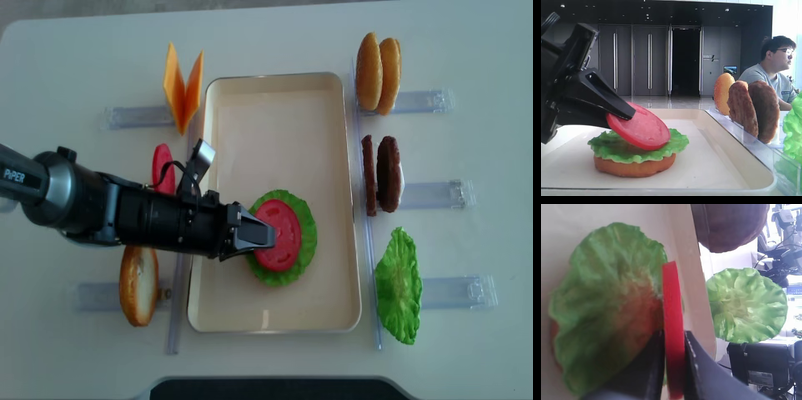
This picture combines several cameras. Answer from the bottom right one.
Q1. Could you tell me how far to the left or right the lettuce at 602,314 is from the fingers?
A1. left 1.6 inches

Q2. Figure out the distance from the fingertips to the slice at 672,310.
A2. approx. 1.5 inches

